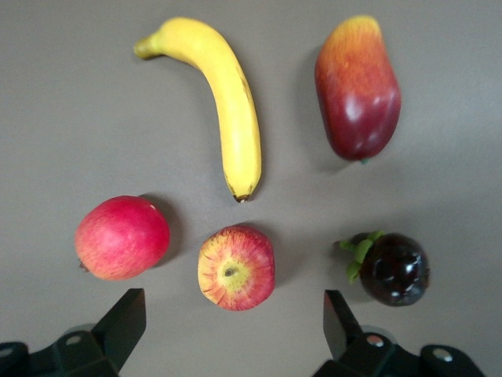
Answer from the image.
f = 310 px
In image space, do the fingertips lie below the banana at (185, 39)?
Yes.

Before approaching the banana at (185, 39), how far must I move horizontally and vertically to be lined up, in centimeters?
Left: 5.2 cm and up: 19.1 cm.

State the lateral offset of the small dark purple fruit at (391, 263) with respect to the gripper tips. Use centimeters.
Right: 12.1 cm.

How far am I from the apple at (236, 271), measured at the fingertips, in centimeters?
8.6 cm.

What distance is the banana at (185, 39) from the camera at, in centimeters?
27.8 cm.

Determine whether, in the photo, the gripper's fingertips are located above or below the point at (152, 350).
Above.

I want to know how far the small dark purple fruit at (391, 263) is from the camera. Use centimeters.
24.4 cm.

